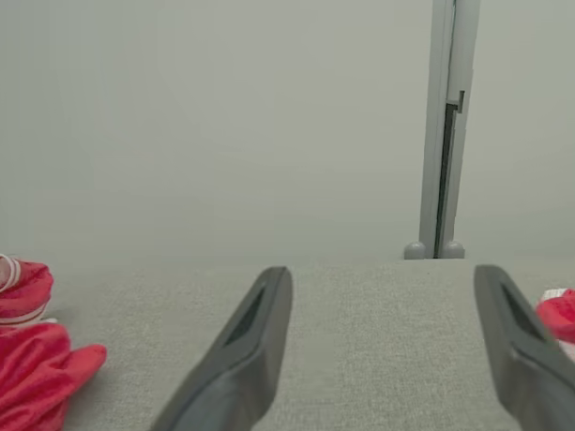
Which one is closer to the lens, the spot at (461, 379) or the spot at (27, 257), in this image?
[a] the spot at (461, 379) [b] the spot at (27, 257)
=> a
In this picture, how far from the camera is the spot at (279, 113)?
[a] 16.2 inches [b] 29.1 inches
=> b
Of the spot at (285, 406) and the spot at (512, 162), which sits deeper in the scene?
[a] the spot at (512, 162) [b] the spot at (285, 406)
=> a
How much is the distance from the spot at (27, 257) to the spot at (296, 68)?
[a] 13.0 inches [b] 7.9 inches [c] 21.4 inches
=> c
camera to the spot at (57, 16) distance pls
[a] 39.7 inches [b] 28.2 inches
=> b
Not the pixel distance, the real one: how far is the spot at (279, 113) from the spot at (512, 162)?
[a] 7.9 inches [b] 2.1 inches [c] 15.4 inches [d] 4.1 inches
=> c
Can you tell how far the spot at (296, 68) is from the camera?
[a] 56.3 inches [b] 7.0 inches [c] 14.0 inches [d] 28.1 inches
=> d
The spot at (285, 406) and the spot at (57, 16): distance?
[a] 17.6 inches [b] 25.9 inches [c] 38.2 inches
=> b
